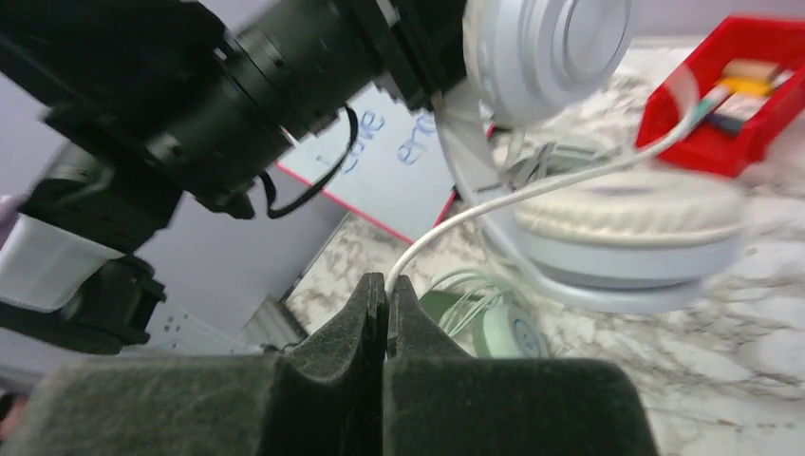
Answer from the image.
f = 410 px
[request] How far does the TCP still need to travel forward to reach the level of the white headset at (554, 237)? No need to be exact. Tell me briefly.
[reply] Roughly 1 inch ahead of the tips.
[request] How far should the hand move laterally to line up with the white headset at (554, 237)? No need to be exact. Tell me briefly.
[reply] Probably 3 inches right.
